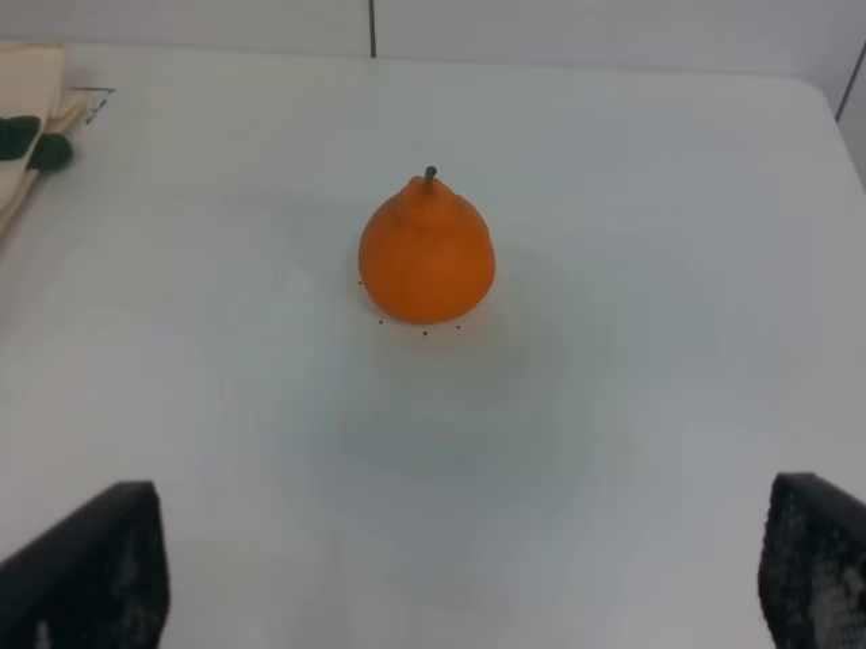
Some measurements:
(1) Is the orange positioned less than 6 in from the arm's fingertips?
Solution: Nope
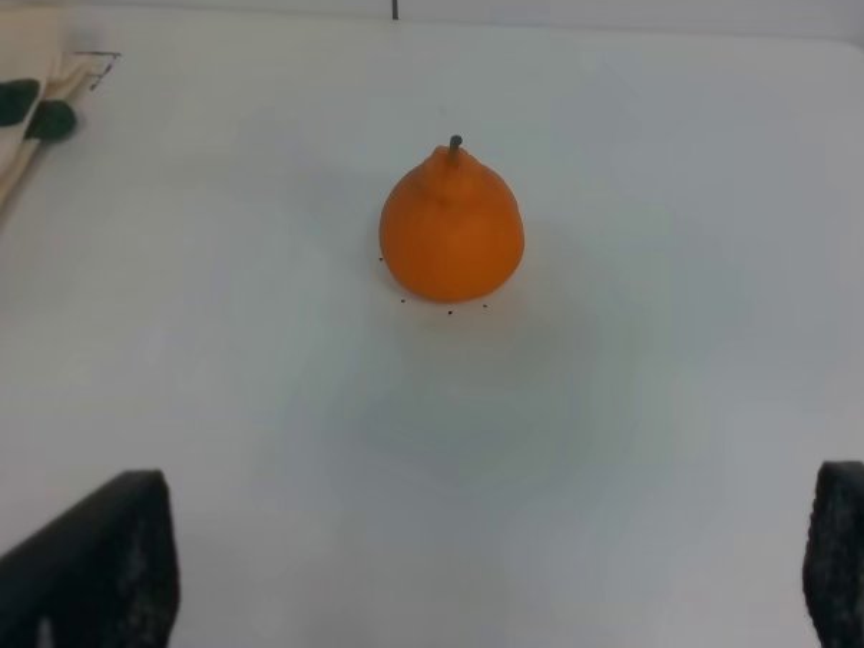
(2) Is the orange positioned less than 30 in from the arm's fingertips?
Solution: Yep
